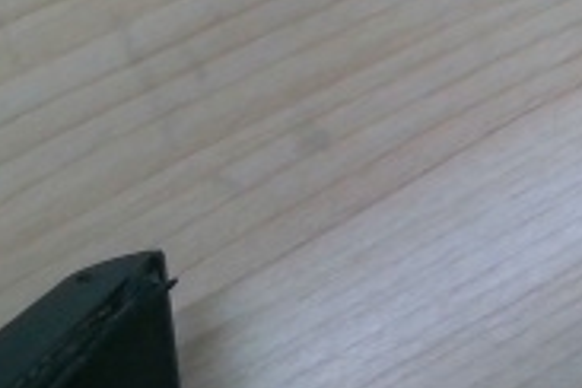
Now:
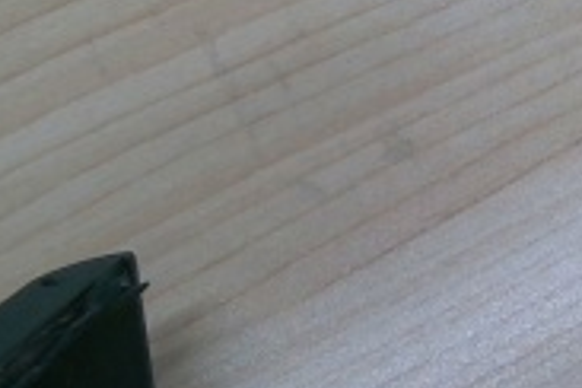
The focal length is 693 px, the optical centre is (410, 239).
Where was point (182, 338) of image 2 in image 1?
hidden
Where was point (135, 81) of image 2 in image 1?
[48, 69]
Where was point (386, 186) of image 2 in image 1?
[299, 179]
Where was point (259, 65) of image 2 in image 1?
[174, 51]
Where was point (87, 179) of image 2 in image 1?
[1, 173]
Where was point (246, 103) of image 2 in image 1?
[161, 92]
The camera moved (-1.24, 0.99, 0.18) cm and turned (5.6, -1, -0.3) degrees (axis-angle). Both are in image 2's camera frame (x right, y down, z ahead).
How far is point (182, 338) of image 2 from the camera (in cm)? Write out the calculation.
Same point in image 1: hidden, so can't triangulate
Estimated depth ≈ 10.2 cm
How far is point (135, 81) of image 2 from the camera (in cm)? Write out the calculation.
Same point in image 1: (48, 69)
Lens distortion: small
Corrected for the turn = (48, 69) rotated by (-5.6, 1, 0.3) degrees = (71, 139)
Parallax in x = 71 − 135 = -64 px
Pixels from centre = 71 − 410 = -339 px
Depth = (focal length × move right − pixels from centre × move ahead) ÷ parallax = (693 × (-1.24) − (-339) × 0.18) ÷ (-64) = (-859.32 − (-61.02)) ÷ (-64) = -798.3 ÷ (-64) = 12.5 cm
